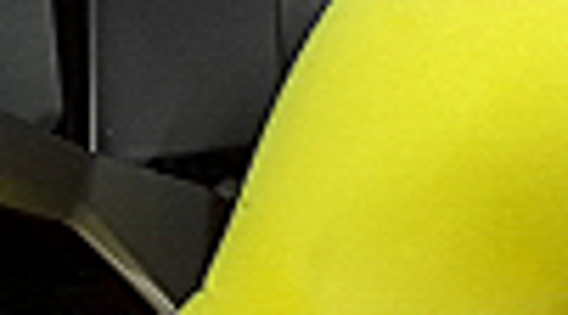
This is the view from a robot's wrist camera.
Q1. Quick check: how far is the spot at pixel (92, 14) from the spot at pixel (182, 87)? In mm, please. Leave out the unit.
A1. 112

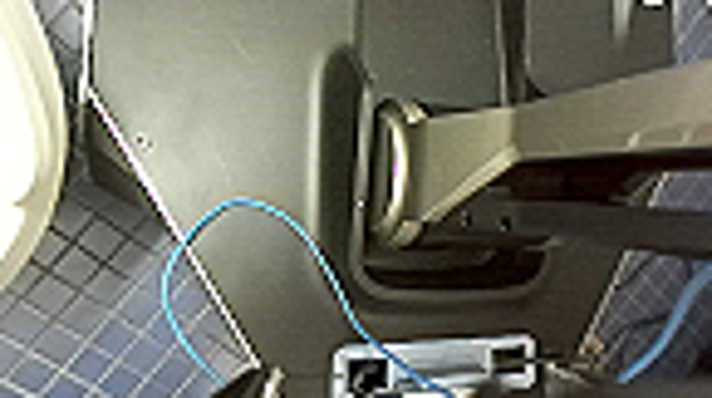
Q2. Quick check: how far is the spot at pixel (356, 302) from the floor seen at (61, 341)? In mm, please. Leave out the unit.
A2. 474

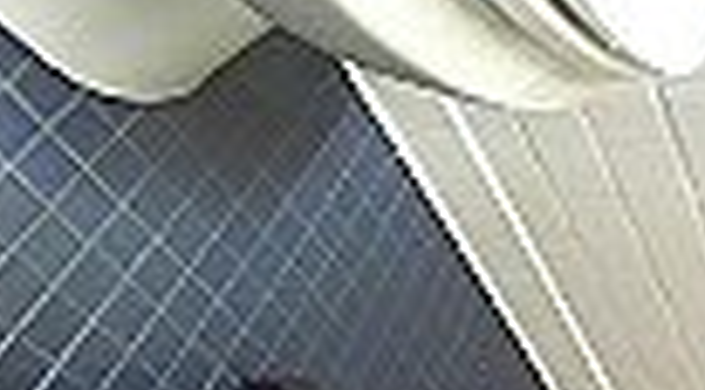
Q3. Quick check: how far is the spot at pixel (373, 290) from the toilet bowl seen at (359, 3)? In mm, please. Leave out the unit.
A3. 642

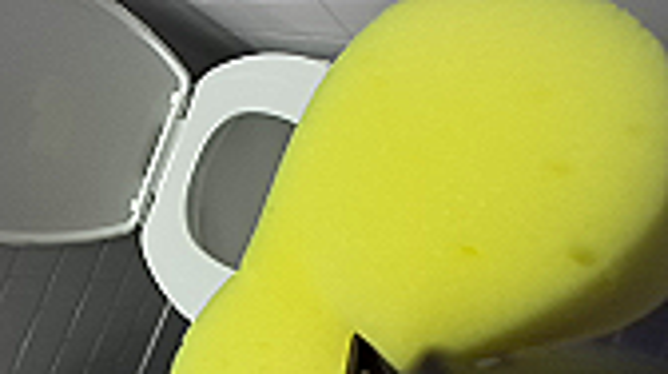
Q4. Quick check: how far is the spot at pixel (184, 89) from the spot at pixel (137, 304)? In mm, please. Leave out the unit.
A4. 682

